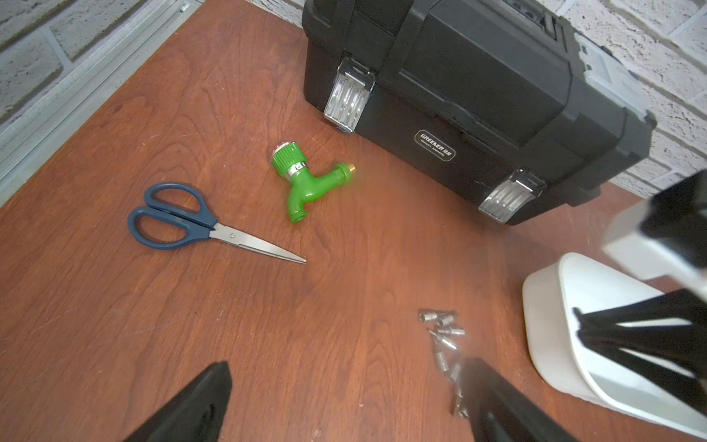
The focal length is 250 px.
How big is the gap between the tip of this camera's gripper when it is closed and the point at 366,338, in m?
0.179

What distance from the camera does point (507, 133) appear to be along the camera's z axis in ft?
0.962

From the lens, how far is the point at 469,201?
1.313 ft

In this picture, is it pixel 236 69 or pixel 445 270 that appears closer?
pixel 445 270

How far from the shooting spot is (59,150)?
0.243 meters

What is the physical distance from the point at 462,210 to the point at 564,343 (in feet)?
0.636

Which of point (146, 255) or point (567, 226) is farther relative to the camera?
point (567, 226)

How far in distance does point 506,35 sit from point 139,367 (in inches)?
17.22

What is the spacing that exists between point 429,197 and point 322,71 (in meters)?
0.223

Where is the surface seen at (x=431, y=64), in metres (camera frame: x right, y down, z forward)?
(0.090, -0.166, 0.269)

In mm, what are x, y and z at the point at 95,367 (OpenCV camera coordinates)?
(-194, 100, 190)

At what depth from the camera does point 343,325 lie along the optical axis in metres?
0.261

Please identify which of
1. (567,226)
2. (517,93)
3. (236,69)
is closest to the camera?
(517,93)

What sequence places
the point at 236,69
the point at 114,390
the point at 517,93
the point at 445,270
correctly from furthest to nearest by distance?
the point at 236,69 → the point at 445,270 → the point at 517,93 → the point at 114,390

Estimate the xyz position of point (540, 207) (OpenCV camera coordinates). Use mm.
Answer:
(272, -27, 350)

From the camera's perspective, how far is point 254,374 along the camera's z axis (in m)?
0.220

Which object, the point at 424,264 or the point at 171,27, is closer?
the point at 424,264

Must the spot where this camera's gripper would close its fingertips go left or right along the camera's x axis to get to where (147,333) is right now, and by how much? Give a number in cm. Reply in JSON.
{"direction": "left", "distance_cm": 16.9}

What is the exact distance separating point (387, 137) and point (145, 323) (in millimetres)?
341

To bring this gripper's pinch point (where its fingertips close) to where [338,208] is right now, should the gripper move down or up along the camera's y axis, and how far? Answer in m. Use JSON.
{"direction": "up", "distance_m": 0.073}

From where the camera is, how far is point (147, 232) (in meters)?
0.237

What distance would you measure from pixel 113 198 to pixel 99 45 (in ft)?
0.842

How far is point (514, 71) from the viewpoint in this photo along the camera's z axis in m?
0.250

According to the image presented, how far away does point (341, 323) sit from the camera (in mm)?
261

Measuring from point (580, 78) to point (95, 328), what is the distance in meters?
0.498

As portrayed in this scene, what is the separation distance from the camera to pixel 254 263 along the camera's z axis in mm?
257

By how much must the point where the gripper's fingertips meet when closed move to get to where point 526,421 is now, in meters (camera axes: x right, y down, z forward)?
(0.045, -0.004, -0.032)
